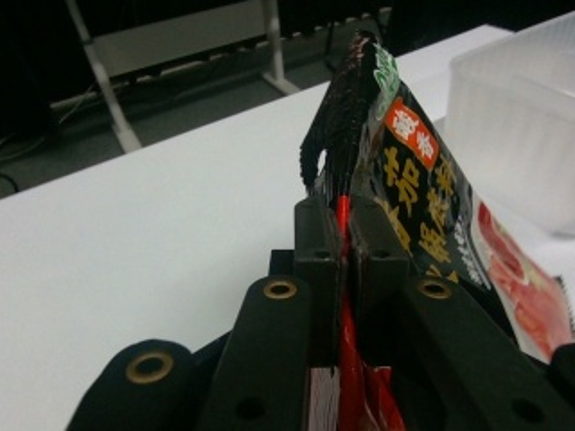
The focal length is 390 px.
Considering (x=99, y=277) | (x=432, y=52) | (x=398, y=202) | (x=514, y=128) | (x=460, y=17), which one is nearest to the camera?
(x=398, y=202)

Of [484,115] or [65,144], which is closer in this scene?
[484,115]

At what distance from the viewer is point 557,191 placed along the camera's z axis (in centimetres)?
26.0

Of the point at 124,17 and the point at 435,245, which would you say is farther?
the point at 124,17

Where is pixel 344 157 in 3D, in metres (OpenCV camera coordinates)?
(0.016, -0.016, 0.107)

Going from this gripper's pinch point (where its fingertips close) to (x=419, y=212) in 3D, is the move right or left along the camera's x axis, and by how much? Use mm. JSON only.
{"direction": "right", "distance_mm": 38}

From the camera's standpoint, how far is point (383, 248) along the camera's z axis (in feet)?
0.26

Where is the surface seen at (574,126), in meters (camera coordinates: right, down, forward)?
(0.172, -0.053, 0.227)

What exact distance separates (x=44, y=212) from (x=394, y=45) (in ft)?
5.12

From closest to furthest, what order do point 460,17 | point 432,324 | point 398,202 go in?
point 432,324
point 398,202
point 460,17

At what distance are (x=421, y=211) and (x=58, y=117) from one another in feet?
7.00

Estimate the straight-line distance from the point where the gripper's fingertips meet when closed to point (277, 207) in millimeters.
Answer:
219

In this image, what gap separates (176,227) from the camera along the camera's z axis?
322 millimetres

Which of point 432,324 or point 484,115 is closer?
point 432,324

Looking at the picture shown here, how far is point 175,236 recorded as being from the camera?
0.32 meters

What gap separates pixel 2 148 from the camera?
1.74m

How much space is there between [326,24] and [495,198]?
2493mm

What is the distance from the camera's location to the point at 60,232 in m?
0.33

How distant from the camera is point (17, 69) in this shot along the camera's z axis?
147.4 centimetres

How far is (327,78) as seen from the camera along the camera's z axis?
6.585 feet

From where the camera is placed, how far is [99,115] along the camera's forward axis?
6.199 feet

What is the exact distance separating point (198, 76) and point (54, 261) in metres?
1.98

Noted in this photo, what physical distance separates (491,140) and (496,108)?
1.08 inches

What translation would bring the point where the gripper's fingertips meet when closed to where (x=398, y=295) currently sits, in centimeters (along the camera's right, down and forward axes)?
(0.8, 0.8, -4.0)

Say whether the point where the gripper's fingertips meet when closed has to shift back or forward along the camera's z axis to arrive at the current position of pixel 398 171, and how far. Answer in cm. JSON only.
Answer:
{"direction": "forward", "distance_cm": 2.9}

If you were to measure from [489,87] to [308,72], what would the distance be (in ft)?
6.32

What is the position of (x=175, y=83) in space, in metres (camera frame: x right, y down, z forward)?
(-0.588, -0.693, 2.060)
